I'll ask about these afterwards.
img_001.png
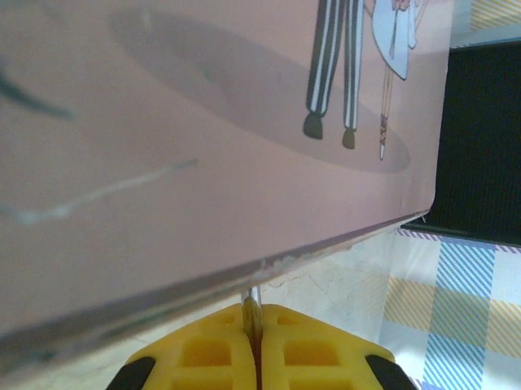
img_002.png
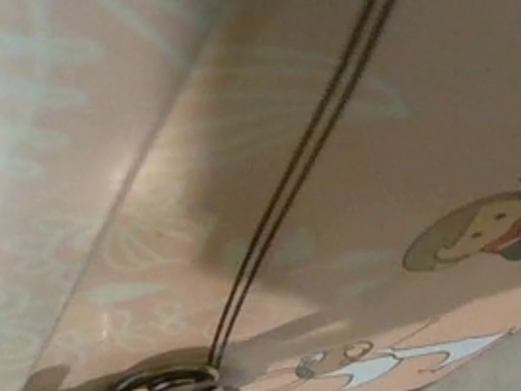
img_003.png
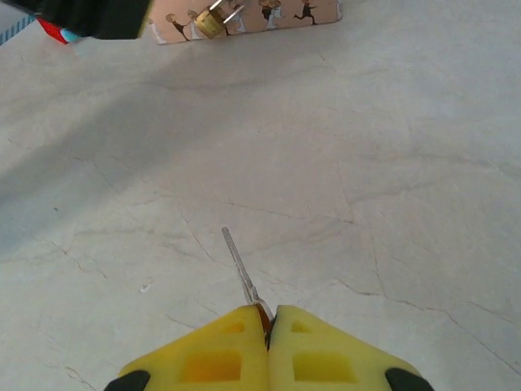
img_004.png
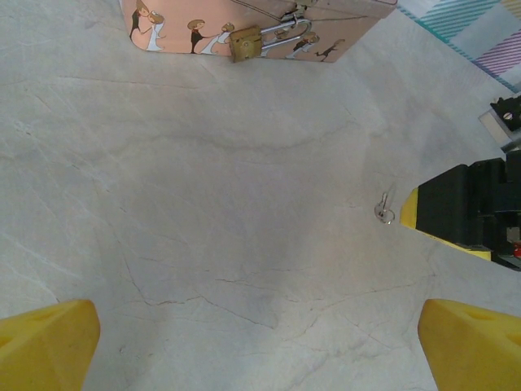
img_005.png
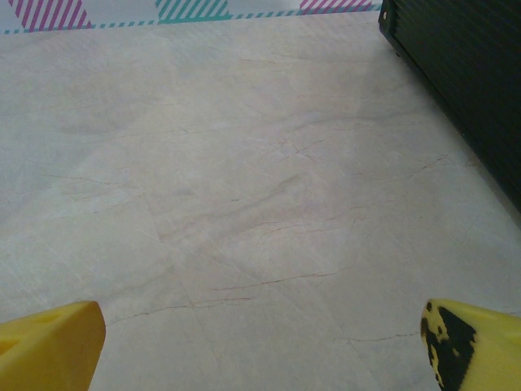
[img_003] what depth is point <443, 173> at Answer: The depth is 28.4 cm.
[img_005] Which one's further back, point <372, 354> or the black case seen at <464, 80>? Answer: The black case seen at <464, 80>.
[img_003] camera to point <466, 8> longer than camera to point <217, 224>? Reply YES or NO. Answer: YES
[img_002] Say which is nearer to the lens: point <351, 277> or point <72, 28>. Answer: Point <72, 28> is closer.
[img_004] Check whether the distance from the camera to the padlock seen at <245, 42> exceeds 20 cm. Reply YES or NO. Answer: YES
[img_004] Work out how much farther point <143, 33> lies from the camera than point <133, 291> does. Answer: It's 4.2 cm farther away.
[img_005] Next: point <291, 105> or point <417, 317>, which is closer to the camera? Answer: Point <417, 317> sits closer.
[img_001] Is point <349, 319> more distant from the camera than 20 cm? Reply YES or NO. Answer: YES
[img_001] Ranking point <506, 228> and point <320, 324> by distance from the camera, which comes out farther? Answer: Point <506, 228>, it's more distant.
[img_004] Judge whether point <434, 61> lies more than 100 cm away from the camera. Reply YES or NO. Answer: NO
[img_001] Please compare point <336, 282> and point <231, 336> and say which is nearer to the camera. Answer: Point <231, 336>, by the look of it.
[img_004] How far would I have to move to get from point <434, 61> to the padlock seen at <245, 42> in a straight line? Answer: That's roughly 40.5 cm.
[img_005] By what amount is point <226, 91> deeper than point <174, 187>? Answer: 6.5 cm, approximately.
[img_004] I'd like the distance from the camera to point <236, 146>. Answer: 26.6 cm, roughly.
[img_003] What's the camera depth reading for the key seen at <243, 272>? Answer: 27.2 cm.
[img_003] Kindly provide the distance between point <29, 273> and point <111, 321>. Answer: My estimate is 9.9 cm.
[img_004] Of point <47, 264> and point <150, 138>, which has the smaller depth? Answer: It's point <47, 264>.
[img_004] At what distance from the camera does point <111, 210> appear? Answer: About 20.2 cm.
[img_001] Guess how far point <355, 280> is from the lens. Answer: Approximately 40.0 cm.
